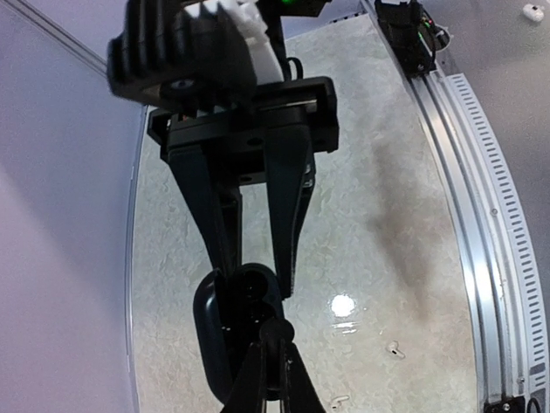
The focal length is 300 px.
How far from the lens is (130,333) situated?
2.043 ft

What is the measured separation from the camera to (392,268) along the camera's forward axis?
1.438ft

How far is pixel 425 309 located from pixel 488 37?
575 mm

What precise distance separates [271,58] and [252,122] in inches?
1.21

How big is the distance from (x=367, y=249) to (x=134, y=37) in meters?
0.457

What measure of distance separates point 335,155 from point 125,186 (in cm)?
58.3

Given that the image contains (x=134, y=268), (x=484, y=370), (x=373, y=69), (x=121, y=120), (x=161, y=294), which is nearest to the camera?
(x=484, y=370)

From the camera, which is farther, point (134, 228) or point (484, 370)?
point (134, 228)

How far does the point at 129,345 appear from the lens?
614mm

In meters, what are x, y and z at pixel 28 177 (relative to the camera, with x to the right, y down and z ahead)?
(-0.535, -0.061, 0.490)

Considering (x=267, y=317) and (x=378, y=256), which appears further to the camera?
(x=378, y=256)

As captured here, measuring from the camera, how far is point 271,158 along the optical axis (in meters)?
0.131

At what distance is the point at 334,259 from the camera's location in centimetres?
48.2

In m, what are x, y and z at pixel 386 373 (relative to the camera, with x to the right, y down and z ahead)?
(0.173, 0.259, 0.390)

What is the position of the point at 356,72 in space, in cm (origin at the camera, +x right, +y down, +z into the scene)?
(17.3, -28.1, 57.0)

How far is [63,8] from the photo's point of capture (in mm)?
514

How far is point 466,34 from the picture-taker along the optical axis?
483 mm

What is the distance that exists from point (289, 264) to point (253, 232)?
427mm

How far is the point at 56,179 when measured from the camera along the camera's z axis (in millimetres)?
560

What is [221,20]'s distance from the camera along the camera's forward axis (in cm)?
6.7

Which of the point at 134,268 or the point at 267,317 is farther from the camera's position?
the point at 134,268

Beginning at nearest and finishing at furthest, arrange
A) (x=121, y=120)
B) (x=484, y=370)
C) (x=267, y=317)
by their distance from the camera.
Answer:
(x=267, y=317)
(x=484, y=370)
(x=121, y=120)

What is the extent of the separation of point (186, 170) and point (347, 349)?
0.412m
